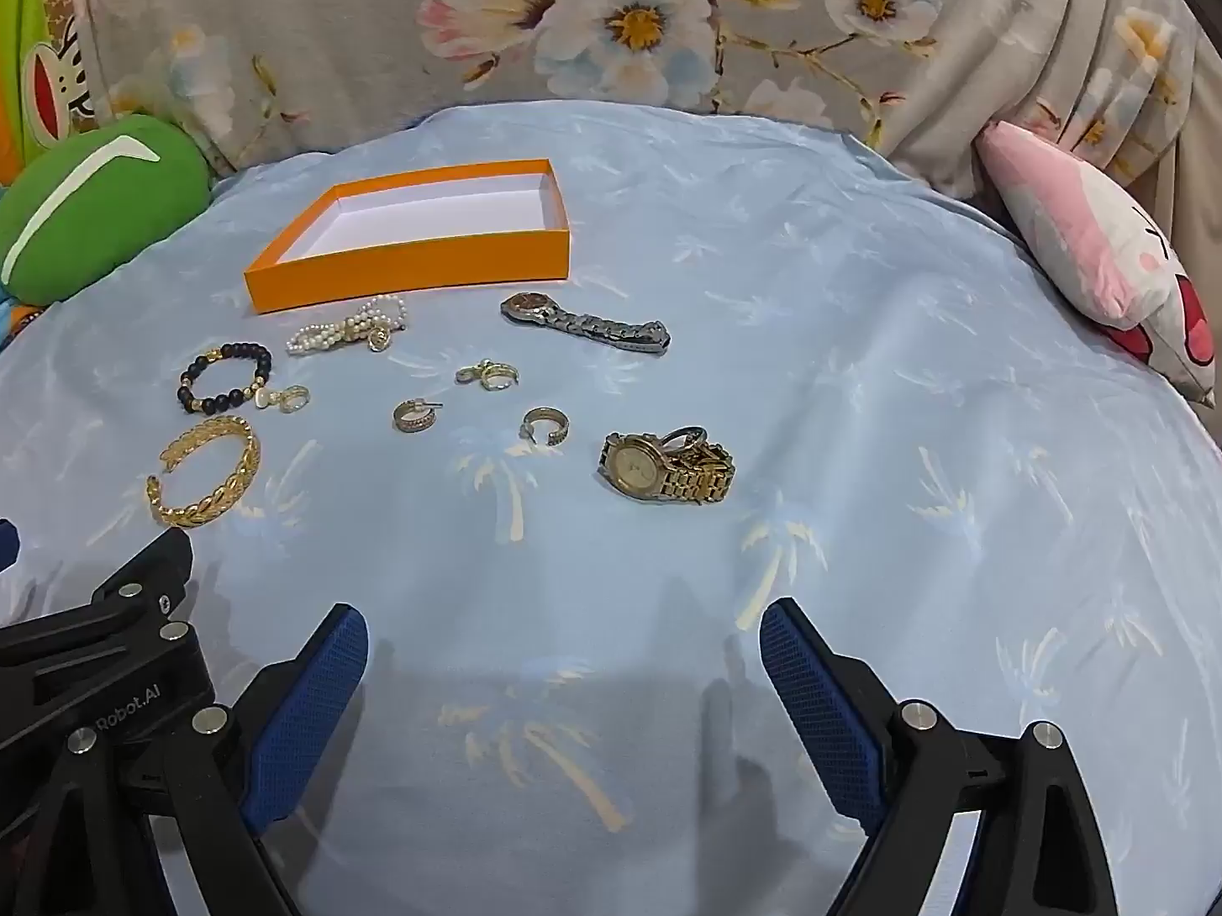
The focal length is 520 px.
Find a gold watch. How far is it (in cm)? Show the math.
Pixel: (686, 467)
Edge pixels: (600, 460), (734, 466)
Apparent size = sqrt((734 - 600)^2 + (466 - 460)^2) = 134 px
True size: about 4.7 cm
Distance = focal length * true size / apparent size = 520 * 4.7 / 134 = 18.2 cm
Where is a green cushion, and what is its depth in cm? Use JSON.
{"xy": [158, 186], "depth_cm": 45.0}
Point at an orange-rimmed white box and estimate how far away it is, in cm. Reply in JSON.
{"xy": [485, 220], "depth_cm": 38.0}
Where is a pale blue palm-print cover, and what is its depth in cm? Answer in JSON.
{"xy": [564, 789], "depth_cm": 11.1}
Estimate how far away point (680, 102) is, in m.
0.534
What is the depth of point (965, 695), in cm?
11.6
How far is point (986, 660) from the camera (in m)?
0.123
